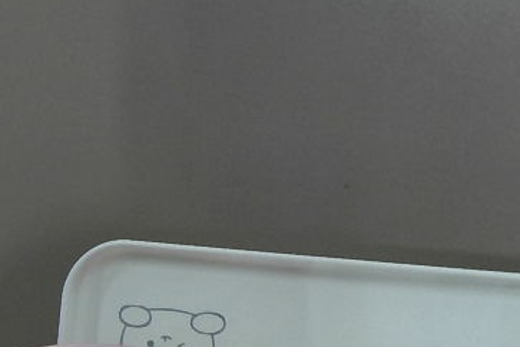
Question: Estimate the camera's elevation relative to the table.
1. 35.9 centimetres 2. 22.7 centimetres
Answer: 1. 35.9 centimetres

